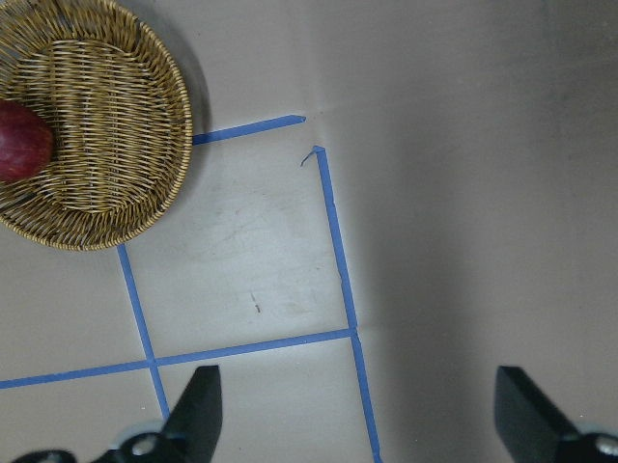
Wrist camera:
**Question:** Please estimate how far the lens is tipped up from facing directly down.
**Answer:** 12°.

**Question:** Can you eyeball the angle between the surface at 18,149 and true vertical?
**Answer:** 37°.

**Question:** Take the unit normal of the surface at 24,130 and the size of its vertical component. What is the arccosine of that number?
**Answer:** 63°.

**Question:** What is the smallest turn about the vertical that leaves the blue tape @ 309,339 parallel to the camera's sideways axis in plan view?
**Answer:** 11°.

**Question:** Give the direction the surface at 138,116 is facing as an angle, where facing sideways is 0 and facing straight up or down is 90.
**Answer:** 89°.

